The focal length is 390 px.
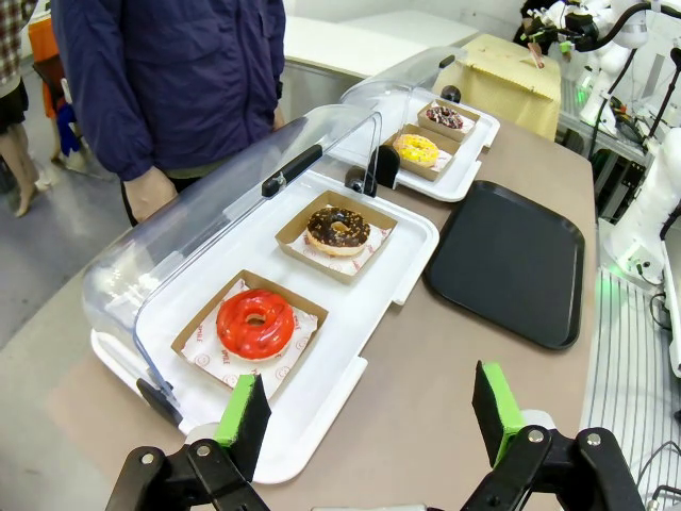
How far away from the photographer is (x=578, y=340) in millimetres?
499

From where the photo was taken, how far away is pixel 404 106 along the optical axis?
0.94m

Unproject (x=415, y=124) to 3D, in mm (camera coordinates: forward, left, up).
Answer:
(889, -183, 334)

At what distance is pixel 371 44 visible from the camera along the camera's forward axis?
1388 mm

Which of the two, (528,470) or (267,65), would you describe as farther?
(267,65)

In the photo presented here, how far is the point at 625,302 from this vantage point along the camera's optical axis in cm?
74.5

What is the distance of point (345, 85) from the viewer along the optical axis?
3.917ft

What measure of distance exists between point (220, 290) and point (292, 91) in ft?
3.63

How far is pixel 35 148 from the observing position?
236.4cm

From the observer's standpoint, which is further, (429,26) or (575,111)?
(429,26)

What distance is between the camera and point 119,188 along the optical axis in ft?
6.82

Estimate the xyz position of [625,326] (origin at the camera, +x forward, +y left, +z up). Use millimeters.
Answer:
(695, -642, -147)

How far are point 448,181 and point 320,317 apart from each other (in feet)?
1.36

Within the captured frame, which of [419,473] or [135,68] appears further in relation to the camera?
[135,68]

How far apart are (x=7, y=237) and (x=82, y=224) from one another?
0.59 metres

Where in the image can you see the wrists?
(136, 175)

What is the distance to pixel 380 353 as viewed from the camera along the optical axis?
0.46 meters

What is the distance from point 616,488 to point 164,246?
35.3 cm
